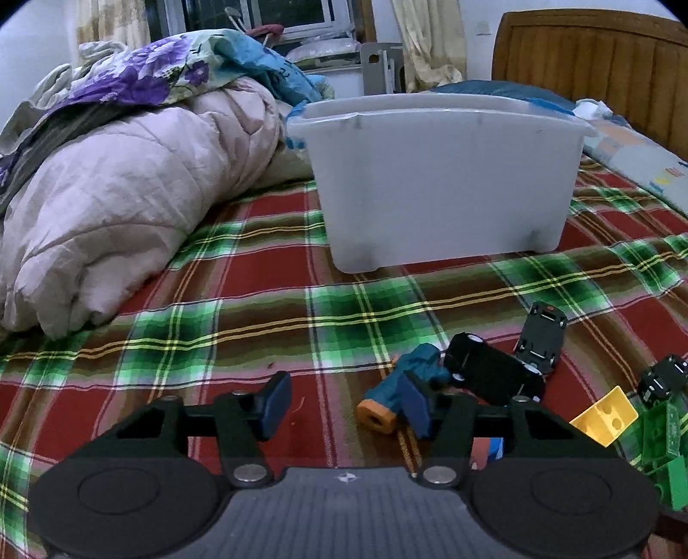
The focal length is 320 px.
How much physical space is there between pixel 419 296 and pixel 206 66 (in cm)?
43.2

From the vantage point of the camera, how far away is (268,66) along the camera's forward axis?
0.416m

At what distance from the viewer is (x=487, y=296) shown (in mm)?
236

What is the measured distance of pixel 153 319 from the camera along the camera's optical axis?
0.852 feet

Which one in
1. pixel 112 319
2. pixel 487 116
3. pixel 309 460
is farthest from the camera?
pixel 112 319

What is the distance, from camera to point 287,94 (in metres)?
0.471

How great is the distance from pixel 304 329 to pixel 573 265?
258mm

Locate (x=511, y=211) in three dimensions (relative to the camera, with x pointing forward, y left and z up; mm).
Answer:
(248, -149, 84)

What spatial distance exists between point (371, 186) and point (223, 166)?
0.874 feet

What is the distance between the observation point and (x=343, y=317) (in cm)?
23.8

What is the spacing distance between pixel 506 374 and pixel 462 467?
116 mm

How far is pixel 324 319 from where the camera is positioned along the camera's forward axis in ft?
0.780

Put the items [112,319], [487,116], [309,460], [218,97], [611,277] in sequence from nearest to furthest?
[309,460] < [487,116] < [611,277] < [112,319] < [218,97]

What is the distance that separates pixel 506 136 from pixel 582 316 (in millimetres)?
153

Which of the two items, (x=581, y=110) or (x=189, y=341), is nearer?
(x=189, y=341)

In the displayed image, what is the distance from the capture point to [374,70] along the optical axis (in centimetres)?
164.4

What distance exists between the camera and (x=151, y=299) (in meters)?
0.284

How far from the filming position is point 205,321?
0.821ft

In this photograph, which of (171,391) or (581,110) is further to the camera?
(581,110)

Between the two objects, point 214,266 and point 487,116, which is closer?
point 487,116

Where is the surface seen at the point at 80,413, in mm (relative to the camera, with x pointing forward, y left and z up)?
(182, 213, -87)

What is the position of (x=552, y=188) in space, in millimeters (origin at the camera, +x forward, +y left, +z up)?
(232, -189, 106)

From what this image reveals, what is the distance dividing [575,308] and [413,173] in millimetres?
170
